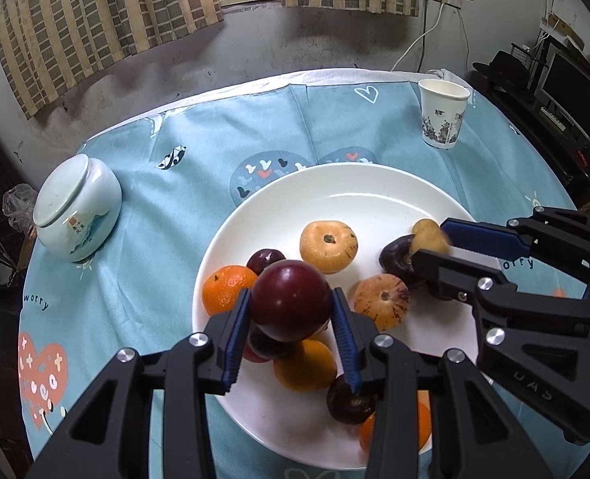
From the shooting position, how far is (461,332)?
16.3 cm

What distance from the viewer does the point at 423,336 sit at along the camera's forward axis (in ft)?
0.555

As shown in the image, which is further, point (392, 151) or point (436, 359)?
point (392, 151)

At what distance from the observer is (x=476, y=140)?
282 mm

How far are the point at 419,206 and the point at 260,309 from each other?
0.186 m

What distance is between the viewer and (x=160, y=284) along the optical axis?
0.208 metres

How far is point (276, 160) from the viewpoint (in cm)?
27.9

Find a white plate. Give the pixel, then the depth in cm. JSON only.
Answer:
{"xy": [249, 208], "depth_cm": 21.1}

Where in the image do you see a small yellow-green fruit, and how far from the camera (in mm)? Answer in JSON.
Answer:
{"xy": [431, 233], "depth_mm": 187}

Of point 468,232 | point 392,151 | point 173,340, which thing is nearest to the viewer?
point 468,232

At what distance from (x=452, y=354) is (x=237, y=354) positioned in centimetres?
7.5

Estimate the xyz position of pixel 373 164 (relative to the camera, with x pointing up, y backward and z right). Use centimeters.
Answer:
(7.2, -22.4, 7.6)

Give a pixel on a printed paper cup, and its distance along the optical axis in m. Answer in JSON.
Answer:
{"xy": [443, 113], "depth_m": 0.237}

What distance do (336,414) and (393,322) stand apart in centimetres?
7.4

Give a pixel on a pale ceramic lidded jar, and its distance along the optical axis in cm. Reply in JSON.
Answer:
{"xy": [76, 208], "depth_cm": 18.4}

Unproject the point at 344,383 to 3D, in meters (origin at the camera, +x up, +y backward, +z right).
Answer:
(-0.094, -0.140, 0.032)

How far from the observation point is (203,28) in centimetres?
54.8

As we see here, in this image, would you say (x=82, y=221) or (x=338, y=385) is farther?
(x=82, y=221)

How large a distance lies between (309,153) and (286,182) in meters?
0.079

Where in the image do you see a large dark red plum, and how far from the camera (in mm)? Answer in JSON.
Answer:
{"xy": [291, 317], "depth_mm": 99}

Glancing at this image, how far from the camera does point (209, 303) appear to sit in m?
0.157

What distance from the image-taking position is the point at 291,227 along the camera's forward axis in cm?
22.1
